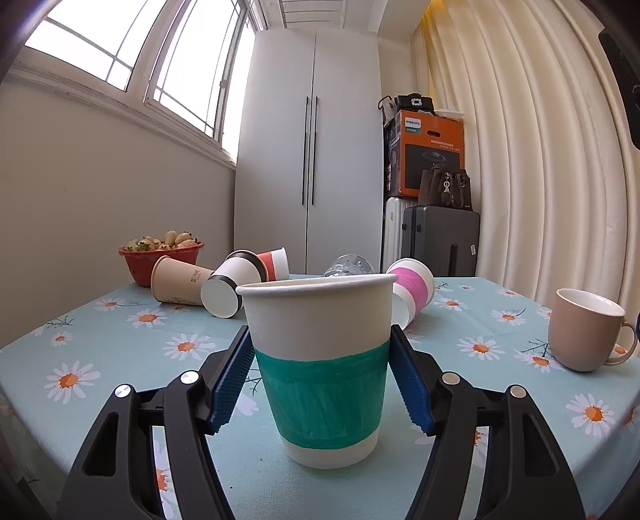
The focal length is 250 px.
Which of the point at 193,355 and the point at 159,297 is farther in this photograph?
the point at 159,297

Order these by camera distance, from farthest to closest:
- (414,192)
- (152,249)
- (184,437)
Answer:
(414,192) > (152,249) > (184,437)

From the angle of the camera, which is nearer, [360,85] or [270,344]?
[270,344]

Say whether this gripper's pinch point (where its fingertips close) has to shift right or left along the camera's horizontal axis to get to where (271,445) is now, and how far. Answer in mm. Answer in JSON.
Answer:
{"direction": "left", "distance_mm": 29}

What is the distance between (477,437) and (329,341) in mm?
130

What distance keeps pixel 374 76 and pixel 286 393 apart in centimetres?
199.5

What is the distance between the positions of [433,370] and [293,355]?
2.09 inches

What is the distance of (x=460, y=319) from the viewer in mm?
299

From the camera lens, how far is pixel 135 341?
0.670 feet

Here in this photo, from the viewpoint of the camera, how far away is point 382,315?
0.09 metres

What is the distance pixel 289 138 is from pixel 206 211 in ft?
2.46

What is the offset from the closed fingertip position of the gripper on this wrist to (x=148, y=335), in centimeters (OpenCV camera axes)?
(-19.6, 4.1, 9.2)

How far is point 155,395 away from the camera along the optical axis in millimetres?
66

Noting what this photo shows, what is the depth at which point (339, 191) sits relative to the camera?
1582 mm

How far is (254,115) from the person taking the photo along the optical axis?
1.47m

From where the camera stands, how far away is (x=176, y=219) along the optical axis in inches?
37.81

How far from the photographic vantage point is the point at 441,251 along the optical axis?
113.8 cm

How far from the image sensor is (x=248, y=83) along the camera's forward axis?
1406mm

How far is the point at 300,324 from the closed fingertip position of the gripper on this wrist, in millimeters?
50

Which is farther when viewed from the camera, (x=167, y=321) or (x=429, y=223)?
(x=429, y=223)

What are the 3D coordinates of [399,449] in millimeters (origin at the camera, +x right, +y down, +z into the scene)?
(46, 106, 111)

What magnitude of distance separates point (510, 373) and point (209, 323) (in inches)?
13.06

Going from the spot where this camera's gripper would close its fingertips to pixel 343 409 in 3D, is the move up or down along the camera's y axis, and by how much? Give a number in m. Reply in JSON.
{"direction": "down", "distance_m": 0.023}

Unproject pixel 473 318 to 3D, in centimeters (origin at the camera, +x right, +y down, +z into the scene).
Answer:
(21.7, 7.3, 30.1)

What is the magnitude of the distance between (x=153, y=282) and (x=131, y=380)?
0.604 ft

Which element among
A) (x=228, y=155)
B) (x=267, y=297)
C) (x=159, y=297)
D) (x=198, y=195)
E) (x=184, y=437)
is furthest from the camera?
(x=228, y=155)

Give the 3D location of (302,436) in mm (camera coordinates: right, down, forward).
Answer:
(-8, 76, 93)
